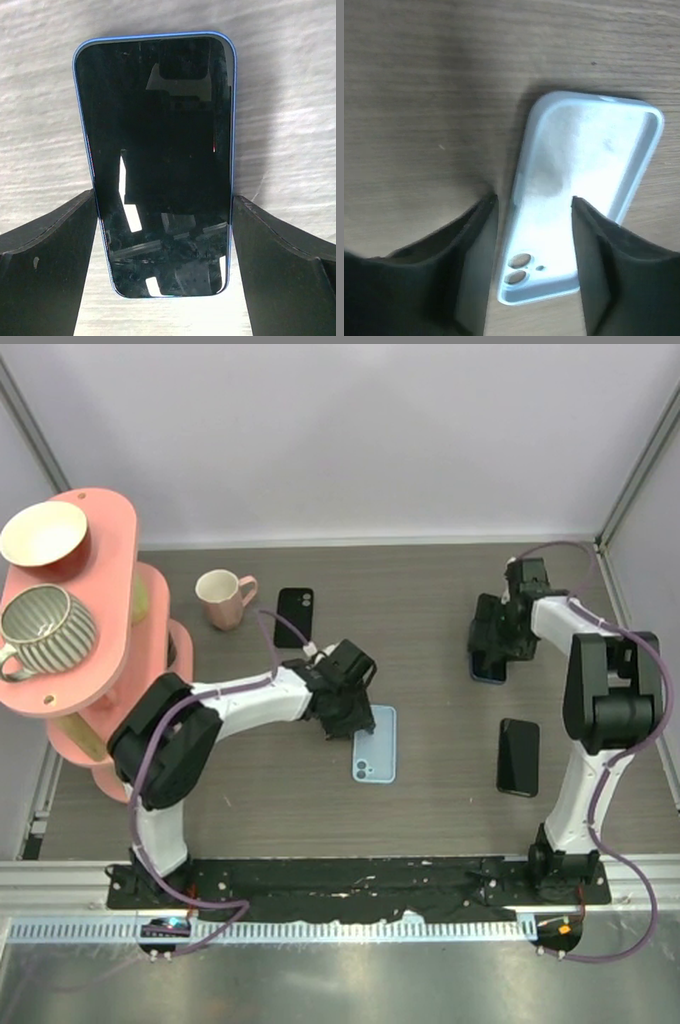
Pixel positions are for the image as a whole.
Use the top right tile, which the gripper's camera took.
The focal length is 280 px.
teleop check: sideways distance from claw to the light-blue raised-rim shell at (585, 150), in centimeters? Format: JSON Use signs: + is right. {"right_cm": 3}
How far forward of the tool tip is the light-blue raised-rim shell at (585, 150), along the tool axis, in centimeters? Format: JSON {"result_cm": 2}
